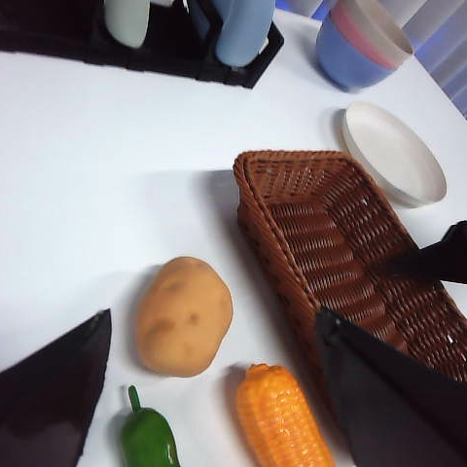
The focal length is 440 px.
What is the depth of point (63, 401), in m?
0.10
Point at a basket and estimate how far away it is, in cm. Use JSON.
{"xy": [322, 229], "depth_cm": 48.7}
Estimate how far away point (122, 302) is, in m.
0.35
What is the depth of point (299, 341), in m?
0.39
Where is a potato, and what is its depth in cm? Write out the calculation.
Position in the image: (186, 306)
Edge pixels: (156, 372), (208, 265)
Apparent size = sqrt((208 - 156)^2 + (372 - 265)^2) = 119 px
True size: about 8.5 cm
Distance from the camera = focal length * true size / apparent size = 440 * 8.5 / 119 = 31.4 cm
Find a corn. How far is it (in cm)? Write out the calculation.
Position in the image: (277, 420)
Edge pixels: (246, 437), (308, 408)
Apparent size = sqrt((308 - 246)^2 + (437 - 408)^2) = 68 px
True size: about 4.6 cm
Distance from the camera = focal length * true size / apparent size = 440 * 4.6 / 68 = 29.8 cm
